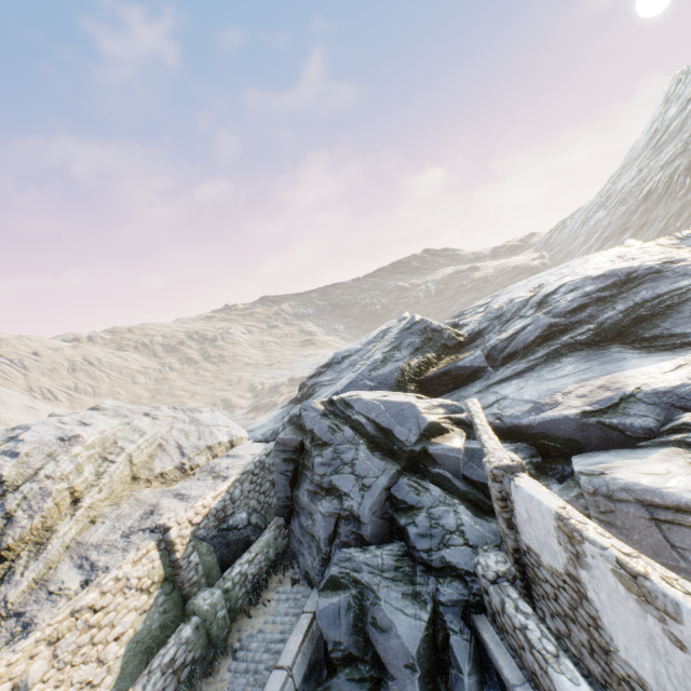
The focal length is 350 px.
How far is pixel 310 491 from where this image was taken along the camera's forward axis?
11.1m

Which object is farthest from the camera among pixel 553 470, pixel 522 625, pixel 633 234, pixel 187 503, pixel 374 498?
pixel 633 234

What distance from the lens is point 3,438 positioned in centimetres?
1573

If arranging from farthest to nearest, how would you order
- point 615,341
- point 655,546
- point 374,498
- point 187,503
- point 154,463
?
point 154,463, point 615,341, point 187,503, point 374,498, point 655,546

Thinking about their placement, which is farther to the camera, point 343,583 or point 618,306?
point 618,306

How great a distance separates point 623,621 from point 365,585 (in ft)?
17.0

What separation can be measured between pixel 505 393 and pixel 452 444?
4.47 m

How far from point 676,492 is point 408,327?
12422 mm

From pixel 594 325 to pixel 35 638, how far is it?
18.9 metres

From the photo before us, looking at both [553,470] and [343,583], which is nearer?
[343,583]

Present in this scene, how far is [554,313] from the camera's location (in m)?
15.4

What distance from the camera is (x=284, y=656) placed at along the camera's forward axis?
781 centimetres

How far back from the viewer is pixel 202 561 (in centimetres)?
1005

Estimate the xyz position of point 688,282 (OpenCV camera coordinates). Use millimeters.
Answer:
(13705, -2525, 13812)

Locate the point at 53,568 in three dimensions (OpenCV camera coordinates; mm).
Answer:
(-8493, 6483, 10047)

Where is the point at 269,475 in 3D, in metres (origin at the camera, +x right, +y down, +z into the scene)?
(-3.07, 5.24, 13.91)

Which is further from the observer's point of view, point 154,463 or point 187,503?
point 154,463

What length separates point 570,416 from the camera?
1006cm

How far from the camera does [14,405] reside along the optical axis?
5722 centimetres

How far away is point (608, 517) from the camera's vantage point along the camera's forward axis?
7504mm

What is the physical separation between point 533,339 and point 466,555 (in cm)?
1027

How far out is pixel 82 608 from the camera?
716 cm

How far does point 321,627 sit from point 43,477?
11.5 m
